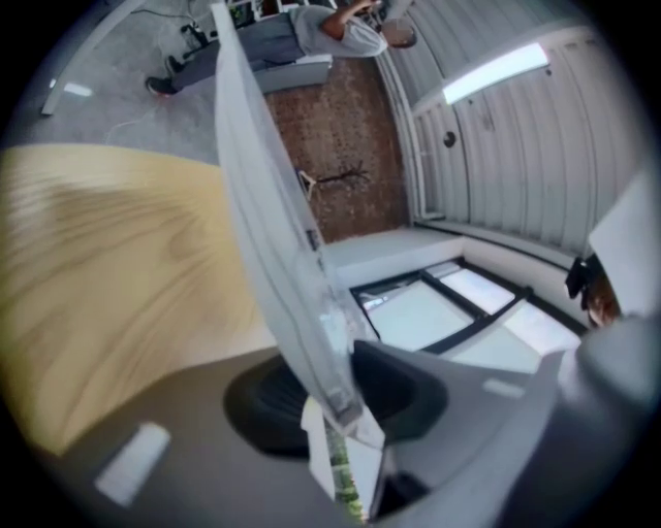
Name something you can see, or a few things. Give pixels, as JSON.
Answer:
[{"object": "bag", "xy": [268, 232]}]

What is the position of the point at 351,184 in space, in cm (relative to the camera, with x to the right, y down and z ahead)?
(30.6, -125.8, 226.5)

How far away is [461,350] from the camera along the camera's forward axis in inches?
28.82

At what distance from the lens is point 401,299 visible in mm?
1470

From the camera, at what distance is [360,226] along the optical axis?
2516 millimetres

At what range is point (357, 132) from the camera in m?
1.989

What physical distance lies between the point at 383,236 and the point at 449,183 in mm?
1318

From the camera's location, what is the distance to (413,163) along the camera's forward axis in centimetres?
197.0

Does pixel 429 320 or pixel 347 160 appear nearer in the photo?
pixel 429 320

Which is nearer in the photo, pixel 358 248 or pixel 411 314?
pixel 411 314

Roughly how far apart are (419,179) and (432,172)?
43.2cm

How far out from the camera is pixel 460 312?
3.399ft

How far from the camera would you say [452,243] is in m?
1.601

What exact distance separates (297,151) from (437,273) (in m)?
2.545

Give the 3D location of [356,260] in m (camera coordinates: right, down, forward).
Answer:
(0.254, -0.038, 1.580)

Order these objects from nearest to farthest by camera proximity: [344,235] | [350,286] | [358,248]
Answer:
1. [350,286]
2. [358,248]
3. [344,235]

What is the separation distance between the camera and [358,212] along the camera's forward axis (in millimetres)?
2435

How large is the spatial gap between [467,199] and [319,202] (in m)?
2.134
